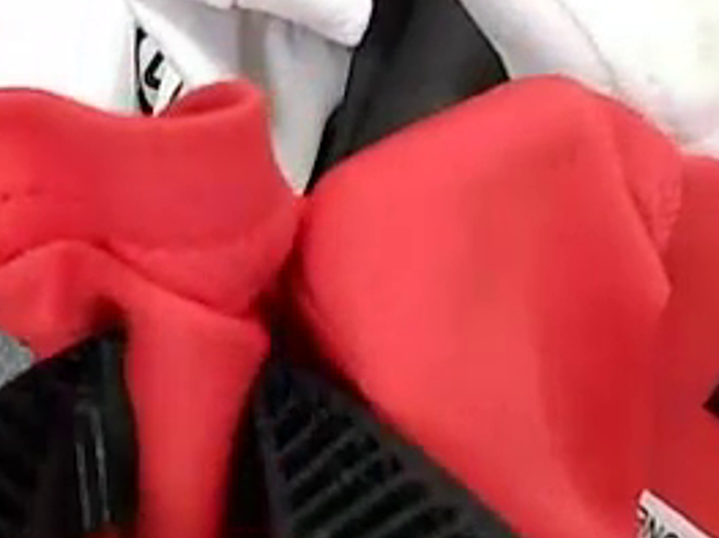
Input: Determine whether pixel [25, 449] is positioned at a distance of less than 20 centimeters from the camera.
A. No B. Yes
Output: B. Yes
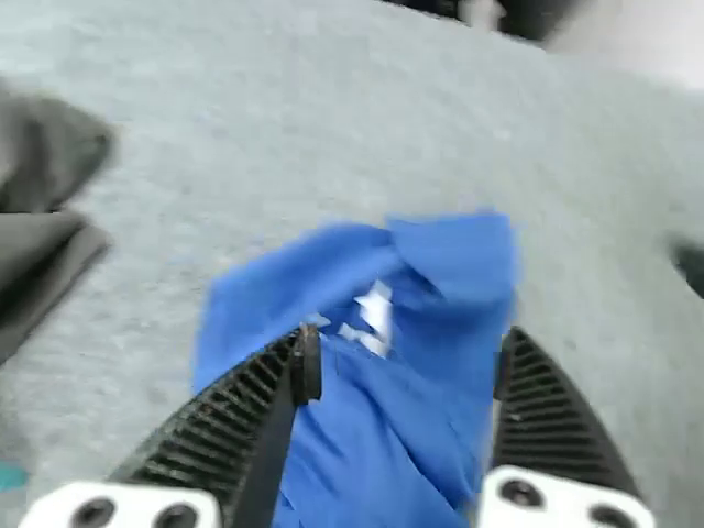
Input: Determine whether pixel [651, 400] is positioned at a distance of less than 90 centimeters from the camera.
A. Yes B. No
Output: A. Yes
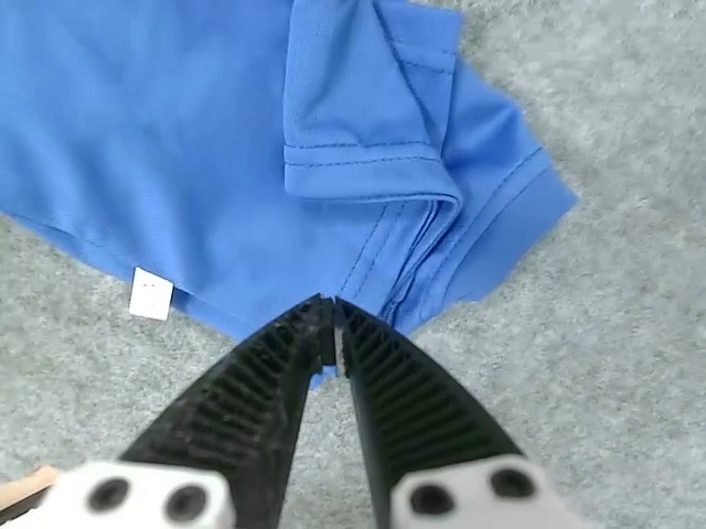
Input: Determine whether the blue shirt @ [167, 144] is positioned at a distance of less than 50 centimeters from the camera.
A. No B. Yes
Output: B. Yes
